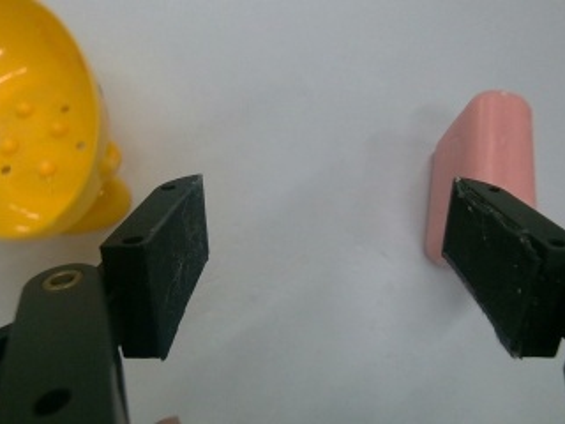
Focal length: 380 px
[request] Which of the point at (x=558, y=29) and the pink block located at (x=486, y=163) is the camera farther from?
[reply] point at (x=558, y=29)
[request] What's the 3D distance the point at (x=281, y=211) to the pink block located at (x=486, y=163), in cm?
[reply] 9.9
[request] What's farther from the viewpoint: the point at (x=119, y=126) or the point at (x=474, y=62)?
[reply] point at (x=474, y=62)
